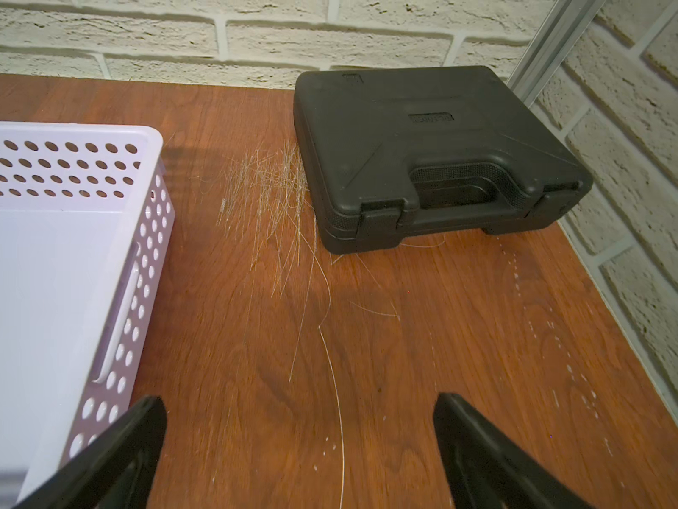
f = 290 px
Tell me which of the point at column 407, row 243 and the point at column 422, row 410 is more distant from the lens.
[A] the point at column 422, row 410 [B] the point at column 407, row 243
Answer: B
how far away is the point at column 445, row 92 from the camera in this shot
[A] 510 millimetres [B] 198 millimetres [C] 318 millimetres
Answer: C
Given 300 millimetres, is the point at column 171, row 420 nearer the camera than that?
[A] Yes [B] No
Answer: A
